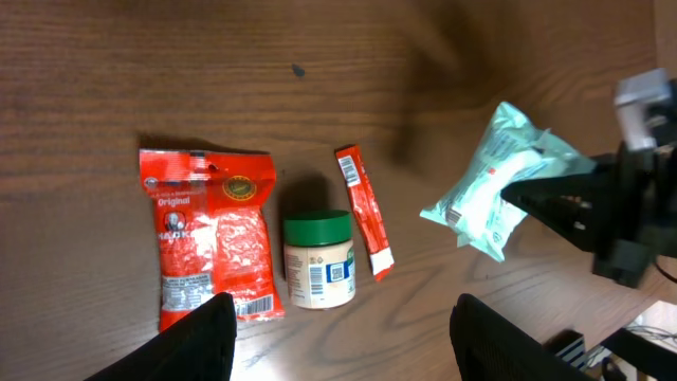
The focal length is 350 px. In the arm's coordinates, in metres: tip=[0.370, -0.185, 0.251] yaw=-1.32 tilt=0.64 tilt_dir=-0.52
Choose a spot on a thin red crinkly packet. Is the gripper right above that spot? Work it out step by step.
Thin red crinkly packet: at (207, 188)
Where the gripper would land: (218, 226)
Offset right in the image ≈ -0.008 m
Offset up in the image ≈ 0.032 m
Image right, in the arm's axes = (cos(yaw), sin(yaw)) = (cos(-1.32), sin(-1.32)) = (0.248, -0.969)
Image up, in the arm's axes = (-sin(yaw), cos(yaw)) = (0.969, 0.248)
Move = offset right × image right + offset up × image up = -0.008 × (0.248, -0.969) + 0.032 × (0.969, 0.248) = (0.029, 0.016) m
Goal = tip + move = (0.370, -0.185) + (0.029, 0.016) = (0.399, -0.169) m
Length of the move = √(0.029² + 0.016²) = 0.033 m
Lined up (within 0.02 m)? 0.033 ≥ 0.02, so no
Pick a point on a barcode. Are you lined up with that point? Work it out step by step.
Barcode: at (346, 163)
Where the gripper would land: (218, 226)
Offset right in the image ≈ 0.136 m
Offset up in the image ≈ 0.061 m
Image right, in the arm's axes = (cos(yaw), sin(yaw)) = (cos(-1.32), sin(-1.32)) = (0.248, -0.969)
Image up, in the arm's axes = (-sin(yaw), cos(yaw)) = (0.969, 0.248)
Move = offset right × image right + offset up × image up = 0.136 × (0.248, -0.969) + 0.061 × (0.969, 0.248) = (0.093, -0.117) m
Goal = tip + move = (0.370, -0.185) + (0.093, -0.117) = (0.463, -0.302) m
Length of the move = √(0.093² + (-0.117)²) = 0.149 m
Lined up (within 0.02 m)? 0.149 ≥ 0.02, so no
